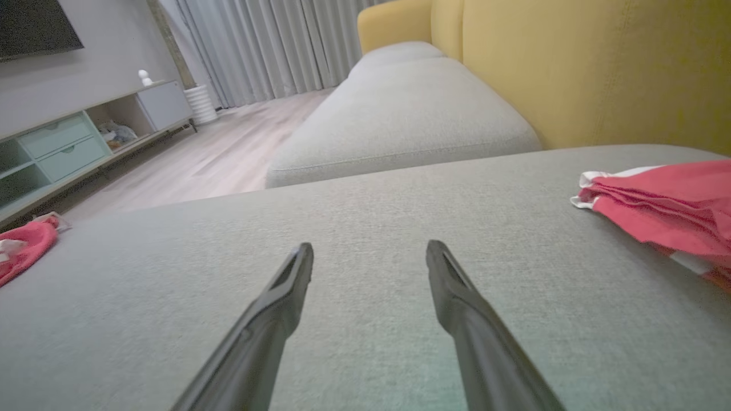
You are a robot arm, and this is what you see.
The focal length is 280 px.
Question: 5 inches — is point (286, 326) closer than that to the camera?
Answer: yes

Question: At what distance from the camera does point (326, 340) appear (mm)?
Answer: 171 millimetres

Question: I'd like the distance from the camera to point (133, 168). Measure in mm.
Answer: 2126 millimetres

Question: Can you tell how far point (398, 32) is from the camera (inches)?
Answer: 91 inches

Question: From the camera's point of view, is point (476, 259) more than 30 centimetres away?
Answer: no

